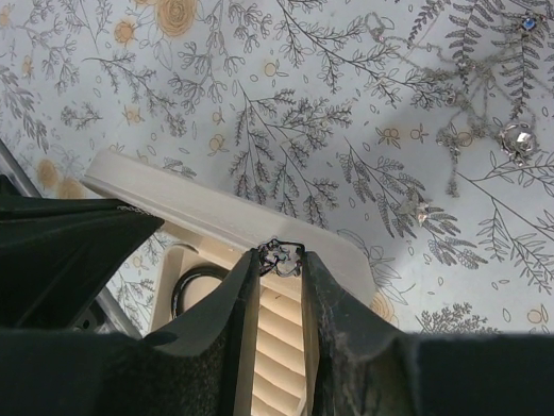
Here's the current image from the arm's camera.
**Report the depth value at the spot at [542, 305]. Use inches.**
8.9 in

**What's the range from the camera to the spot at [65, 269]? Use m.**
0.189 m

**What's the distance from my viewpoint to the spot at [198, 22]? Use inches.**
12.1 in

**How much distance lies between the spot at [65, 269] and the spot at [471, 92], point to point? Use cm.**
22.9 cm

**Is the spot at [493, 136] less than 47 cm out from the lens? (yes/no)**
yes

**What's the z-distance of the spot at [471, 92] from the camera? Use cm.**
23.1 cm

